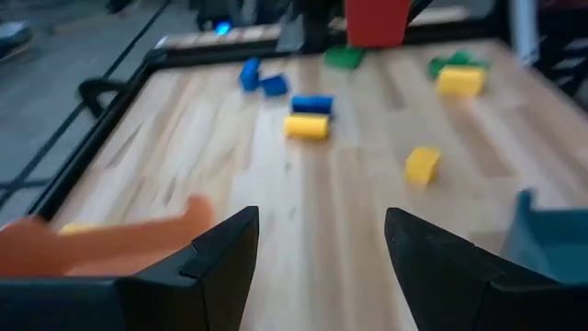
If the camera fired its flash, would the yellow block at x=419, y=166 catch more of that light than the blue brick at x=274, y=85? Yes.
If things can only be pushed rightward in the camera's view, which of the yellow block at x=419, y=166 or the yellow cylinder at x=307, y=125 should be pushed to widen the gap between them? The yellow block.
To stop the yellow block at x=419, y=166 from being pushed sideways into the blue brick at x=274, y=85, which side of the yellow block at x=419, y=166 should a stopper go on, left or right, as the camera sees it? Left.
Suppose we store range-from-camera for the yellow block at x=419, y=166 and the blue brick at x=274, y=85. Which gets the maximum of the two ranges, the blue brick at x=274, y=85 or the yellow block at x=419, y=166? The blue brick.
